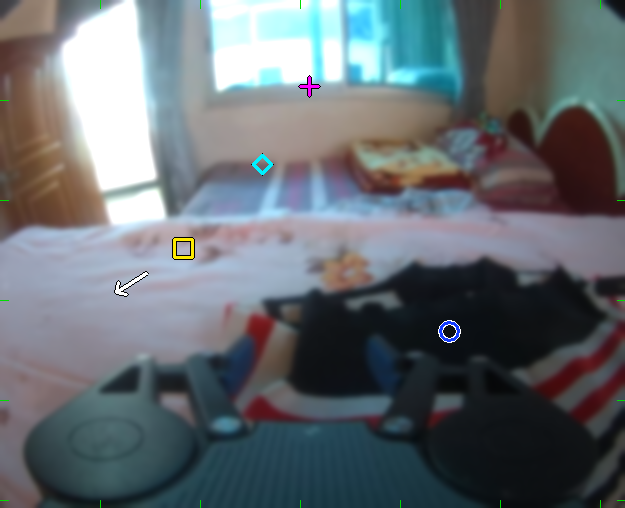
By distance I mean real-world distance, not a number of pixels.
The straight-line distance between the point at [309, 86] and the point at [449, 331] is 173.6 centimetres.
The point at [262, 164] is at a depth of 163.7 centimetres.
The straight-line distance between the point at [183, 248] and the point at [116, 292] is 10.9 centimetres.
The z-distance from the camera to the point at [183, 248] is 36.5 centimetres.
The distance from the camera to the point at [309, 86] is 150.3 centimetres.
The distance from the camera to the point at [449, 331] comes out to 22.5 centimetres.
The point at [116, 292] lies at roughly 29.7 centimetres from the camera.
